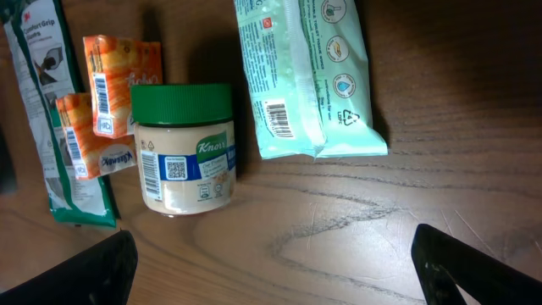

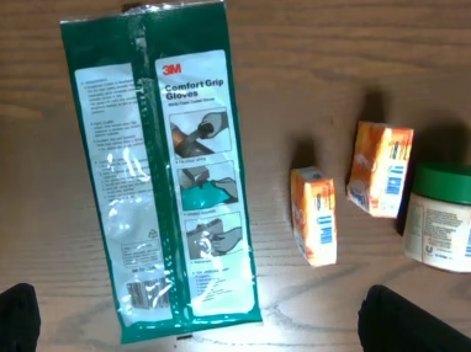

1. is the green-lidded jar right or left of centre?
Right.
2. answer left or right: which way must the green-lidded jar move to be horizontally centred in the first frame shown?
Right.
